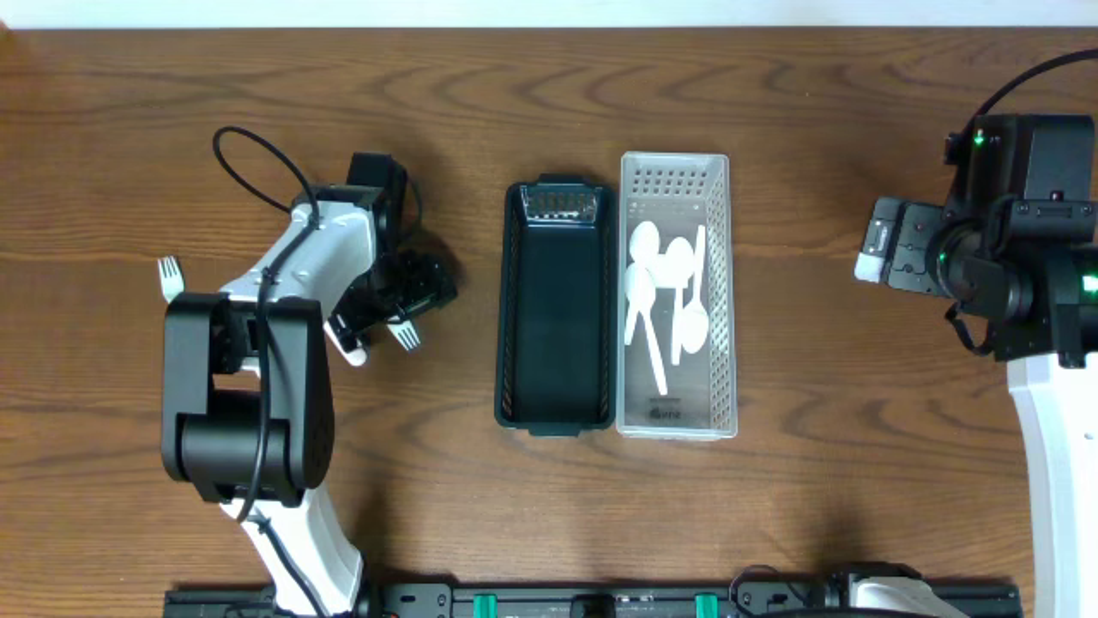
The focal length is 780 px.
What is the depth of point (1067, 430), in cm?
40.1
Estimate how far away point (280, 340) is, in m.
0.487
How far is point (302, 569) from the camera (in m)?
0.602
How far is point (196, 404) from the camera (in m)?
0.491
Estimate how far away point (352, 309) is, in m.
0.844
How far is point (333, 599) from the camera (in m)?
0.648
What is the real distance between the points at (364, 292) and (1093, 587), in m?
0.630
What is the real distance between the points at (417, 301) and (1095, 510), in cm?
62.4
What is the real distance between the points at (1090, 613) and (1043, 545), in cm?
4.3
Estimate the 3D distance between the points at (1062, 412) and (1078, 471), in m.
0.030
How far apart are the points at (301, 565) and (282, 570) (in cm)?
1.8
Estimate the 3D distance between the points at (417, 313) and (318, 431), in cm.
35.1
